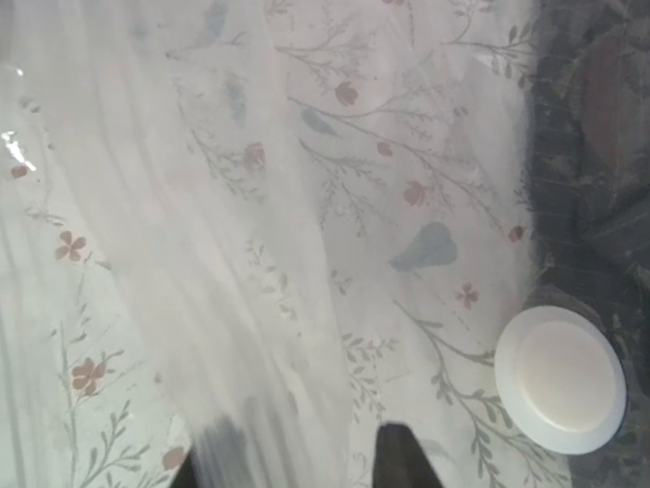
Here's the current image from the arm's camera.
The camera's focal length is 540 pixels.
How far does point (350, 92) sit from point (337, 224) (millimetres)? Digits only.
61
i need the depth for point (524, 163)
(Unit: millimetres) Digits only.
273
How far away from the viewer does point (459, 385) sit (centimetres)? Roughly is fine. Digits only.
26
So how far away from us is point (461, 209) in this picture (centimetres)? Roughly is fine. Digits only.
27
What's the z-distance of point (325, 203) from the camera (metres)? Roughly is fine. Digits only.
0.25
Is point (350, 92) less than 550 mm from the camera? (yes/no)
yes
